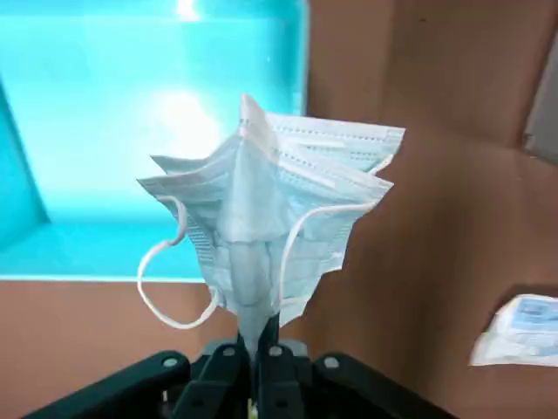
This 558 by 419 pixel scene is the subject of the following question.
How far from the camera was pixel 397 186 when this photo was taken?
38.7 cm

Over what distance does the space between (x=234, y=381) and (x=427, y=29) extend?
1.141 feet

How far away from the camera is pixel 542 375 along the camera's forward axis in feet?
1.722

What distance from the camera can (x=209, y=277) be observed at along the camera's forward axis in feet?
0.578

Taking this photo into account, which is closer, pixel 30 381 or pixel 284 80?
pixel 284 80

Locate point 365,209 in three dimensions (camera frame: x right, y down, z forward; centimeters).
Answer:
(4.2, -0.2, 16.7)

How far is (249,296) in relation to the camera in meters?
0.142

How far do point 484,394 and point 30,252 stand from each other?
67.3 centimetres

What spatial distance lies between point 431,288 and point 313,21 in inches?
13.96

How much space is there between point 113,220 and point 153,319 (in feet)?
0.517

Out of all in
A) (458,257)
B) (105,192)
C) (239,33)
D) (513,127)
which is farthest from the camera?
(458,257)

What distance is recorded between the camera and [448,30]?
31.7cm

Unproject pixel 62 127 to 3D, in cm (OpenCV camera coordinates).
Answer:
(-23.4, -9.4, 36.0)

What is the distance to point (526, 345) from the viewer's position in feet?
1.599

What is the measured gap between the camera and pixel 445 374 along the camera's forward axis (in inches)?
20.59

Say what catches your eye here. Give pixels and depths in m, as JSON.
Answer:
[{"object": "used mask", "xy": [261, 210], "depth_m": 0.146}]

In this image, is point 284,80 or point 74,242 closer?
point 284,80

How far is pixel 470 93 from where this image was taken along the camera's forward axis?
34.2 cm
